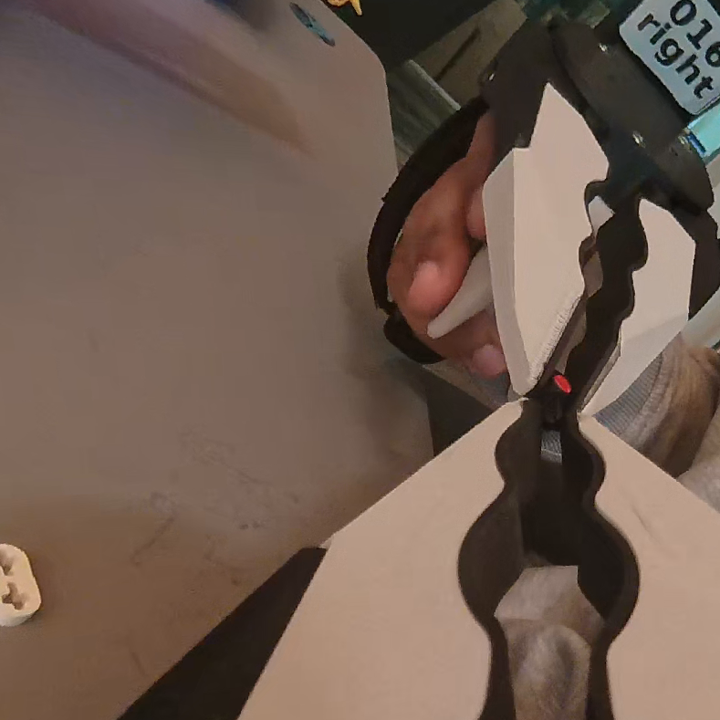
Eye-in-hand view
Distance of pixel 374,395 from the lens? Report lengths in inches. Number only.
11.3
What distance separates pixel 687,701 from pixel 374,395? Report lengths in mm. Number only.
225
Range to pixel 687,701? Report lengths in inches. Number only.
2.5
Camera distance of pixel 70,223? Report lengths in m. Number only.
0.249
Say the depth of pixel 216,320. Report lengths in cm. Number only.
25.9
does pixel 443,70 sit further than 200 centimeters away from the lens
yes
